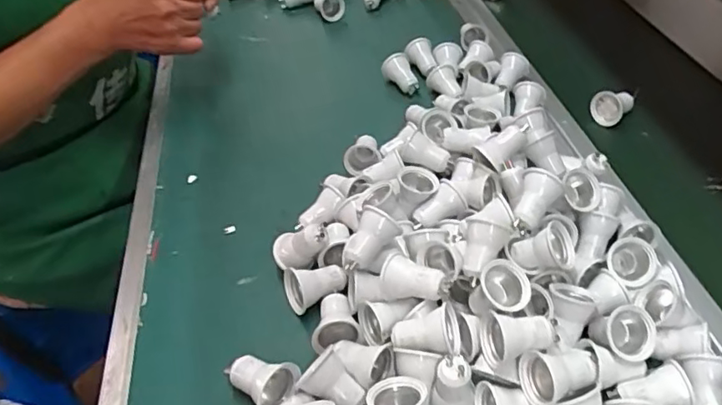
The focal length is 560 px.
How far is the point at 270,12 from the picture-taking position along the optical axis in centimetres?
79.3

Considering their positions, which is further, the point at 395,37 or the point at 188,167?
the point at 395,37

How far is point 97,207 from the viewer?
24.97 inches

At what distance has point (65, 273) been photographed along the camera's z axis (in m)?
0.611

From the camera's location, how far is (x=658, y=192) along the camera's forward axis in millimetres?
545

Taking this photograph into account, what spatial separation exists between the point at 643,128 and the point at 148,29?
493mm

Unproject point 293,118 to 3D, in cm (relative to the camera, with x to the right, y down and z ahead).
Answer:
(-7.2, -9.1, 61.6)

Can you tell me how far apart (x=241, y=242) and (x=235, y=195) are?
6.1 centimetres

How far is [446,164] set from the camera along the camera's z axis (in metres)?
0.490

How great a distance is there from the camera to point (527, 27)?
2.566ft

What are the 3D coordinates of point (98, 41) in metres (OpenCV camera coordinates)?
(-0.246, -0.153, 0.552)

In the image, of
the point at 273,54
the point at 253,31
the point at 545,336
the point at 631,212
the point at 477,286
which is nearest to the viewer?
the point at 545,336

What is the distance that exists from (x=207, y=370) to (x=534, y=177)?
26.9 cm

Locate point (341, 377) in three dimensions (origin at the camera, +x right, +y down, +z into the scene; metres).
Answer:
(-0.011, 0.108, 0.352)

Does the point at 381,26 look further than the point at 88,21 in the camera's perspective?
Yes

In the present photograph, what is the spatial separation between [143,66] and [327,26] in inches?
10.32

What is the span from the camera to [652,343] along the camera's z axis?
343mm

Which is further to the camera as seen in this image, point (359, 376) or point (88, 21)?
point (88, 21)

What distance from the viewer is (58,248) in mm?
611

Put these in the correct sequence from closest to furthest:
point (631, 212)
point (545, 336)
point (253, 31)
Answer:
point (545, 336) < point (631, 212) < point (253, 31)

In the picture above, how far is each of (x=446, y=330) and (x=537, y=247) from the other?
3.49 inches

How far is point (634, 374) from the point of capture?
34.0cm

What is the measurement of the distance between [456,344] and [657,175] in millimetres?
330
